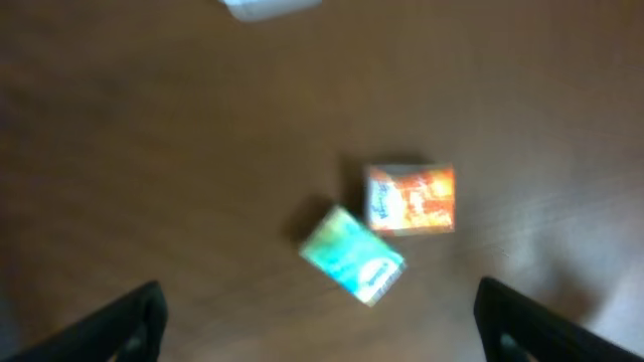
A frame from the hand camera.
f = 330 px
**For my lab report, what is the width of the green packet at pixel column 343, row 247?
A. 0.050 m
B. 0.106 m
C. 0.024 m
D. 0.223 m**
A

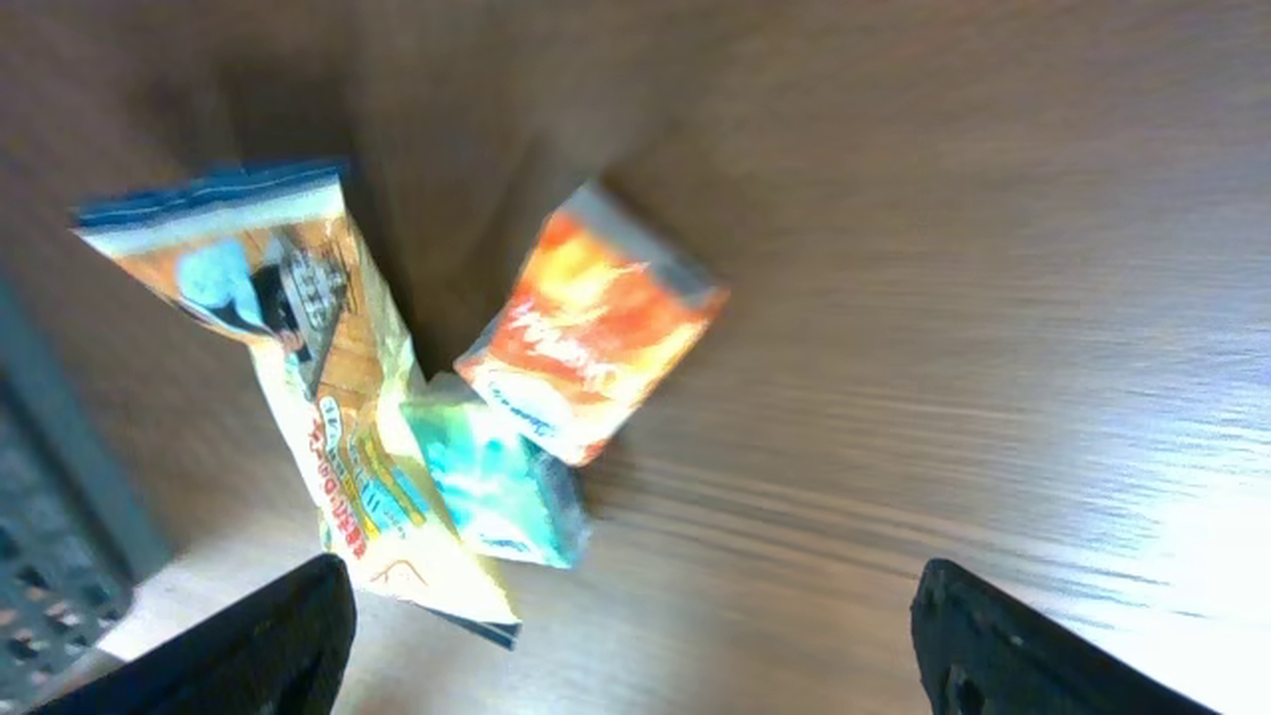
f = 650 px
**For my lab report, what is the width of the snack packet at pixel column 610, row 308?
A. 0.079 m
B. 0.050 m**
B

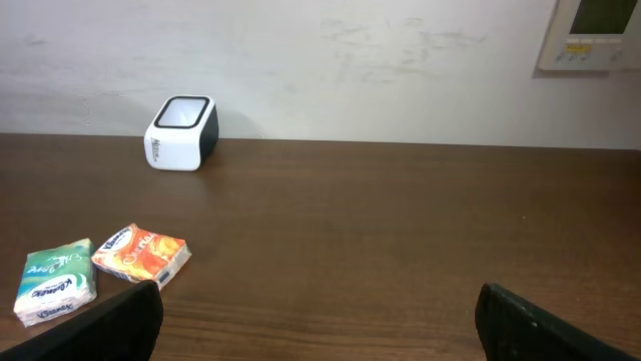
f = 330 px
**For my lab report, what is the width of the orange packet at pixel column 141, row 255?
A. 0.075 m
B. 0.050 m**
B

